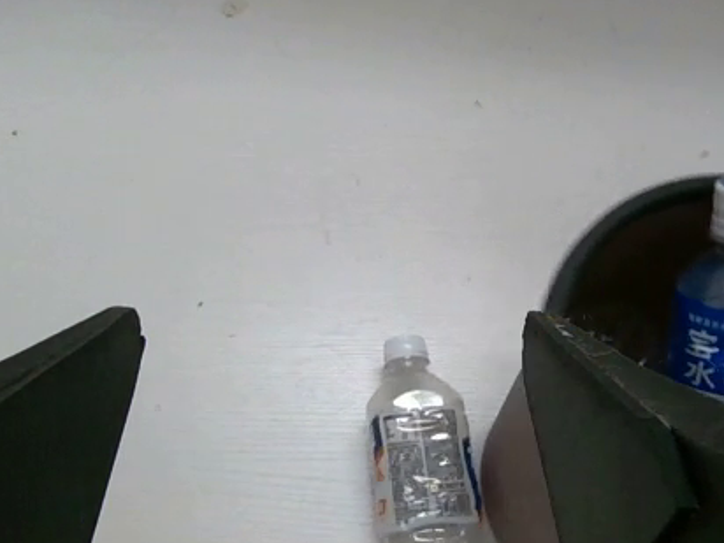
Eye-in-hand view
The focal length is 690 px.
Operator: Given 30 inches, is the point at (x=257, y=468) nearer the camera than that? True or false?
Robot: true
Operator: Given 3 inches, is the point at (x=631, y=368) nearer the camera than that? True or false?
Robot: false
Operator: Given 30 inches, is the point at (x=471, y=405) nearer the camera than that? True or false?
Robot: true
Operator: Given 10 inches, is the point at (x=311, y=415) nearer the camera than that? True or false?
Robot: false
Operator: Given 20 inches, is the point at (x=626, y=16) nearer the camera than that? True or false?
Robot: false
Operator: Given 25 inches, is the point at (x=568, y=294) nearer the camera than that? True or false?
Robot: true
